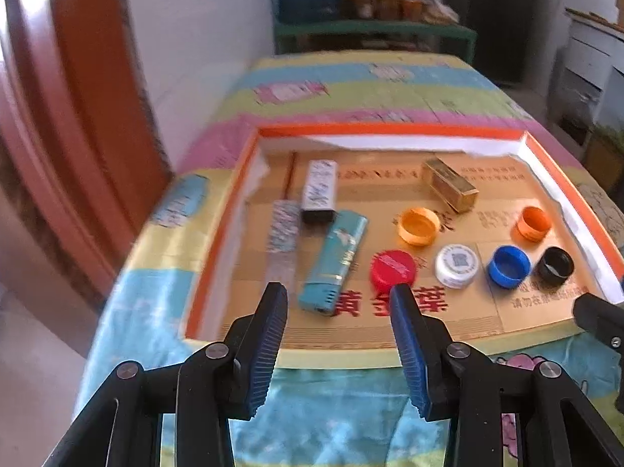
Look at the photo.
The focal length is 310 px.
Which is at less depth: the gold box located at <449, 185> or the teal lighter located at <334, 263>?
the teal lighter
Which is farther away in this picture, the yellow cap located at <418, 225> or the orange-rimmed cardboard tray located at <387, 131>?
the orange-rimmed cardboard tray
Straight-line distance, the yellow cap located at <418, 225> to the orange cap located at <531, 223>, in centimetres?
roughly 10.4 centimetres
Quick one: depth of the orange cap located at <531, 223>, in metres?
roughly 0.230 metres
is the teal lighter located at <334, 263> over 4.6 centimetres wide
no
